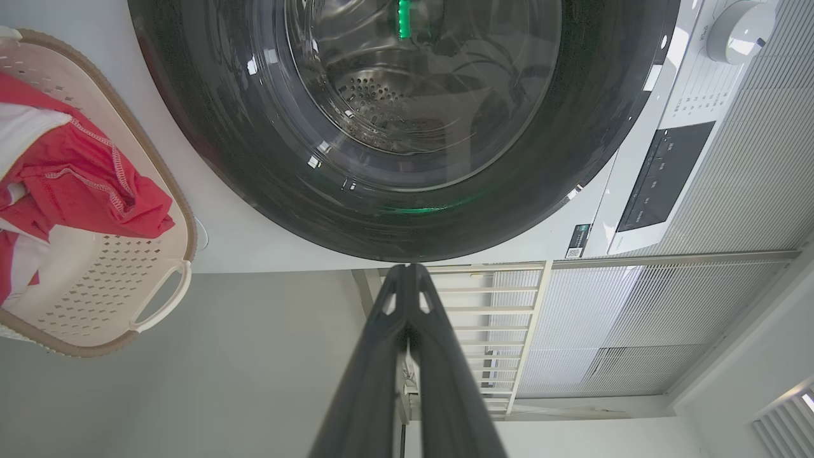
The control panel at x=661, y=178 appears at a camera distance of 36 cm.
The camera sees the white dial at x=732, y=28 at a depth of 28 cm.
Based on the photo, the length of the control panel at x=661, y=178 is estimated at 13 cm.
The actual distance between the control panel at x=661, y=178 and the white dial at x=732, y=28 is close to 16 cm.
